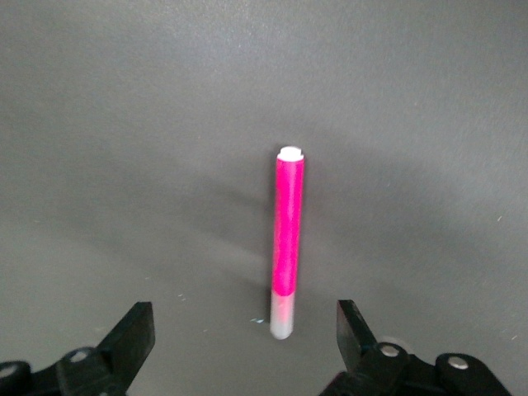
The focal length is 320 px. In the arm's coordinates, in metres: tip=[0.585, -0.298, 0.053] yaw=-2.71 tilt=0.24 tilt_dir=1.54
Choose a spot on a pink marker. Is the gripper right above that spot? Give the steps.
Pink marker: at (290, 158)
Where the gripper would land: (260, 267)
Error right in the image ≈ 0.022 m
Error up in the image ≈ 0.076 m
Image right, in the arm's axes = (cos(yaw), sin(yaw)) = (cos(-2.71), sin(-2.71)) = (-0.908, -0.418)
Image up, in the arm's axes = (-sin(yaw), cos(yaw)) = (0.418, -0.908)
Move = error right × image right + error up × image up = 0.022 × (-0.908, -0.418) + 0.076 × (0.418, -0.908) = (0.012, -0.078) m
Goal = tip + move = (0.585, -0.298) + (0.012, -0.078) = (0.597, -0.376) m
Distance to move = √(0.012² + (-0.078)²) = 0.079 m
Lined up (within 0.02 m)? 0.079 ≥ 0.02, so no
